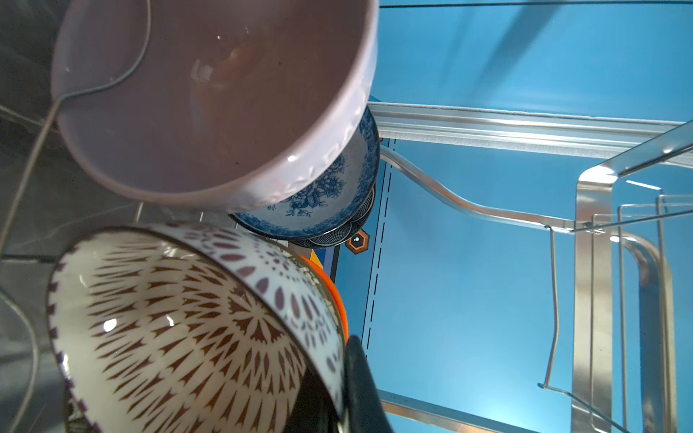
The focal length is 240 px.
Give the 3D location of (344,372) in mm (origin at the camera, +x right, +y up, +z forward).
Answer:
(2, -45, 74)

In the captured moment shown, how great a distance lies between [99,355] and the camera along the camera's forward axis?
10.0cm

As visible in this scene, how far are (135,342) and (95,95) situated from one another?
96mm

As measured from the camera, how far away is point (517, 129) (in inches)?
15.62

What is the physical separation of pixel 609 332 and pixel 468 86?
12.30 inches

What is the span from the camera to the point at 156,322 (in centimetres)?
11.4

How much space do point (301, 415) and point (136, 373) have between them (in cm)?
9.7

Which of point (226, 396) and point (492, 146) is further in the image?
point (492, 146)

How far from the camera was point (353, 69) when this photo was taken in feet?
0.21

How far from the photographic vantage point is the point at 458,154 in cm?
43.6

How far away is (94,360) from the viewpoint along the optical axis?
3.91 inches

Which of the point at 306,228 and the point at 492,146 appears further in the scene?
the point at 492,146

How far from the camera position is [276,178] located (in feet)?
0.22

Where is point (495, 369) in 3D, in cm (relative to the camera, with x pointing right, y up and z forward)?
(25.1, -23.7, 39.0)

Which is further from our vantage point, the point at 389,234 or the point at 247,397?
the point at 389,234

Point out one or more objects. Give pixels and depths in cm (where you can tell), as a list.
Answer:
- blue floral bowl (322,195): 19.9 cm
- leaf-patterned bowl (179,329): 12.0 cm
- lilac bowl (209,105)
- orange bowl (338,296)

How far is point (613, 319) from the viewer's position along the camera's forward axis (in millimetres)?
219

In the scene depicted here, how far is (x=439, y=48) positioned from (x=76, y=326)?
38.5 cm
